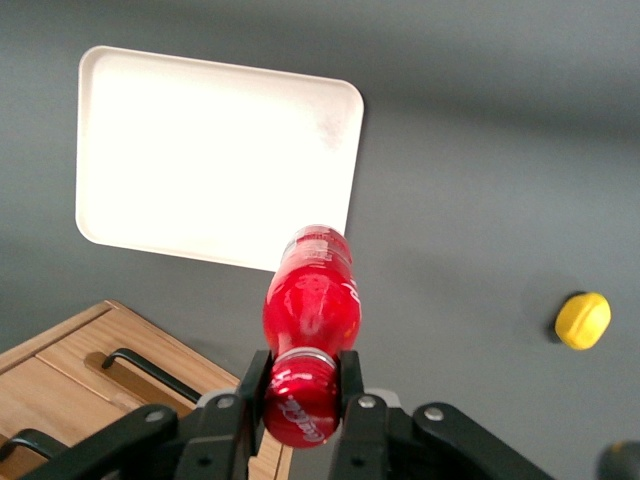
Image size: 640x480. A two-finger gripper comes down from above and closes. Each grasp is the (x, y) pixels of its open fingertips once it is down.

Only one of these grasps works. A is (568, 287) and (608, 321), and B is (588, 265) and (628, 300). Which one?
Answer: A

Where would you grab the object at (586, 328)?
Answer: [[558, 341], [599, 291]]

